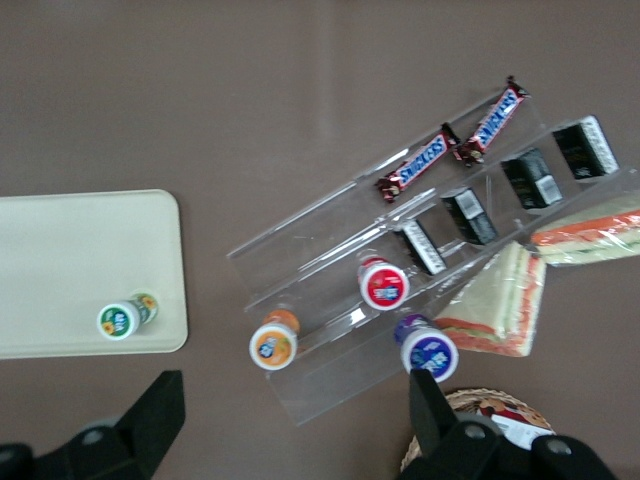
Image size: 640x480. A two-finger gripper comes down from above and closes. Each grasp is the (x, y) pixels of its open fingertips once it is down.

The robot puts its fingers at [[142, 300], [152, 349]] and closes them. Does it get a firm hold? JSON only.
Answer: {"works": false, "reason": "slips"}

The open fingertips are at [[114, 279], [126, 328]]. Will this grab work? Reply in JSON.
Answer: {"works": false, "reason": "finger_hits_object"}

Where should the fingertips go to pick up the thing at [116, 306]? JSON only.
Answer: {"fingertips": [[115, 295], [138, 337]]}

